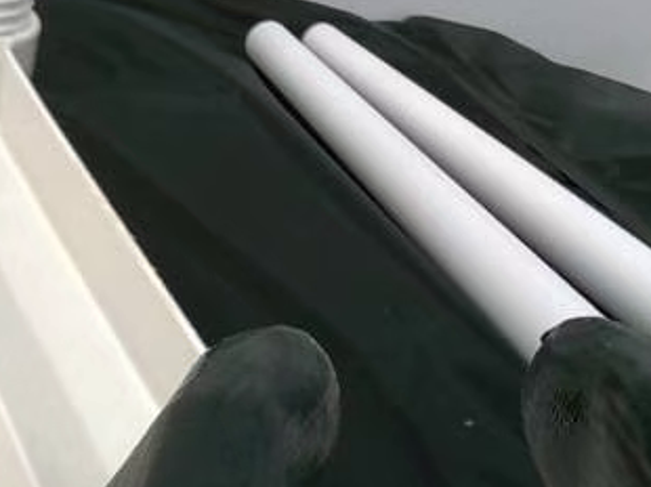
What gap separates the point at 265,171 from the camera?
0.390m

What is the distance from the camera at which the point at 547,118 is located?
1.922ft

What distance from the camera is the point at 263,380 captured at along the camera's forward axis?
7.9cm

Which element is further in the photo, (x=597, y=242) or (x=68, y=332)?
(x=597, y=242)

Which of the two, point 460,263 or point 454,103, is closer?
point 460,263

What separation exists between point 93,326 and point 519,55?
47.9 centimetres

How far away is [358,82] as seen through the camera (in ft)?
1.523

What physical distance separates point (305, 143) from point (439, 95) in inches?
6.23

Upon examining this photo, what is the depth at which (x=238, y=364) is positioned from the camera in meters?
0.083

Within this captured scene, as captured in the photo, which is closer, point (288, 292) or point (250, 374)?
point (250, 374)

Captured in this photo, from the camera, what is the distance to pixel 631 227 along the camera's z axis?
469mm

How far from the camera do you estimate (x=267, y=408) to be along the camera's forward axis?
7.5 cm

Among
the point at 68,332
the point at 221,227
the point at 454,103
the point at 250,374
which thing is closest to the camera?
the point at 250,374

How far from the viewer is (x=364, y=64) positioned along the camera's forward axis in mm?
470

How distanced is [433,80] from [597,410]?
0.509 metres

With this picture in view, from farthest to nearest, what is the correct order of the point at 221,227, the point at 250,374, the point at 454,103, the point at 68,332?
the point at 454,103
the point at 221,227
the point at 68,332
the point at 250,374

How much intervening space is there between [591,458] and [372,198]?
0.335 m

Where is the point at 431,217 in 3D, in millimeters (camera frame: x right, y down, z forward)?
(48, -12, 385)

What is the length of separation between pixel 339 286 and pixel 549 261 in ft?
0.361

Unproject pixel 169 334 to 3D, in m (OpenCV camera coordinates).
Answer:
(-0.042, 0.025, 0.232)

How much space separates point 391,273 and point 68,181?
0.447 feet

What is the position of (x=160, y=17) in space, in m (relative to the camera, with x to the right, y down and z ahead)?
(-0.090, -0.124, 0.487)

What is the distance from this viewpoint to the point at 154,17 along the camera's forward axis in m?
0.482
